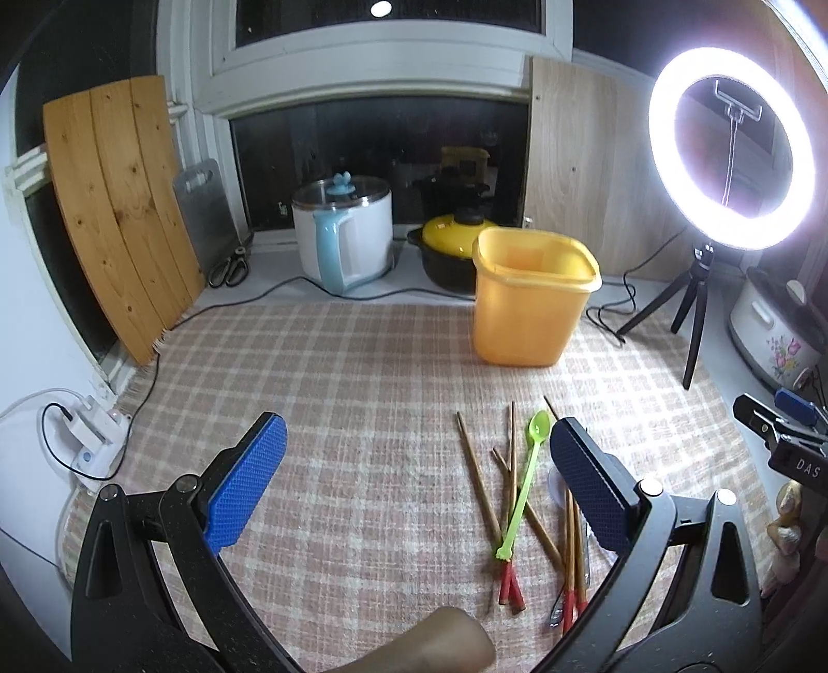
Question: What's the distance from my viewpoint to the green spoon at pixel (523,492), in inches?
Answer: approx. 10.0in

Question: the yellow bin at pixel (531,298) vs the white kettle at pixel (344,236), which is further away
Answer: the white kettle

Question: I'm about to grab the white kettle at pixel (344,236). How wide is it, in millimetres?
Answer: approx. 159mm

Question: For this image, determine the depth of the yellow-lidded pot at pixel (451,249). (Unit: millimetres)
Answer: approx. 461mm

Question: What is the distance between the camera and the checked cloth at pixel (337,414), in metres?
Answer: approx. 0.335m

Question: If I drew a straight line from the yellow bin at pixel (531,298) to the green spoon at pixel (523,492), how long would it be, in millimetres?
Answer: approx. 191mm

